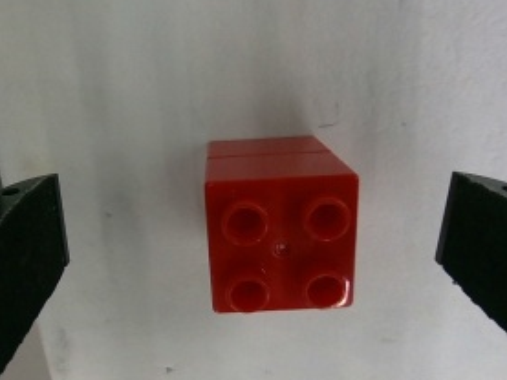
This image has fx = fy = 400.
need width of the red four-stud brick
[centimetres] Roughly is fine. 3
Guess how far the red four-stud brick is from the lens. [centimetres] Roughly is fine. 8
